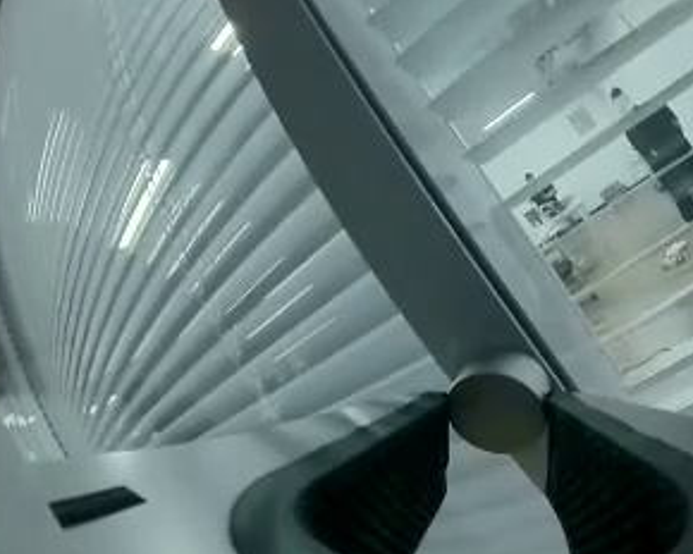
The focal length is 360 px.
Operator: Is the wand located at (498, 409) at less than 10 centimetres from the camera?
Robot: Yes
Operator: Which one is more distant from the lens: the spot at pixel (455, 101) or the spot at pixel (335, 68)?
Robot: The spot at pixel (455, 101)
Operator: How far is the wand located at (498, 409) away from the spot at pixel (495, 149) (centimeters)? Roughly is fine.
Robot: 9 centimetres
Operator: From the camera, how far is the spot at pixel (603, 302) (centimeters)? Roughly is fine.
Robot: 11 centimetres
Operator: Work out how far the spot at pixel (431, 22) is from the camera's viewpoint. (in centimeters) Roughly is fine.
Robot: 11 centimetres
Operator: How far do you reckon the spot at pixel (455, 101) is from the spot at pixel (603, 302) (centimeters)? Roughly is fine.
Robot: 9 centimetres
